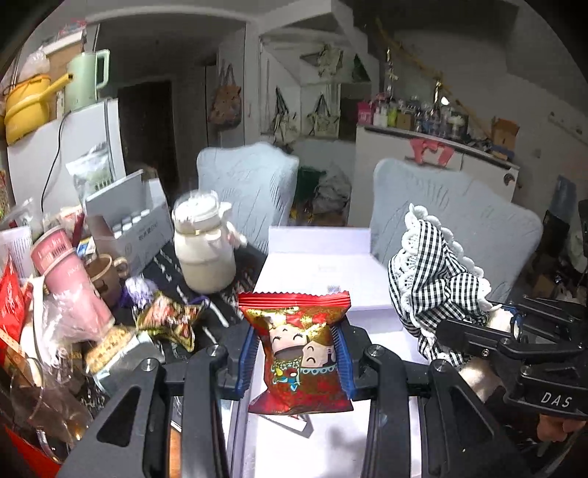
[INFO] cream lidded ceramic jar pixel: (204, 250)
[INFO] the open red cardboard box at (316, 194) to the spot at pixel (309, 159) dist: no open red cardboard box in this image
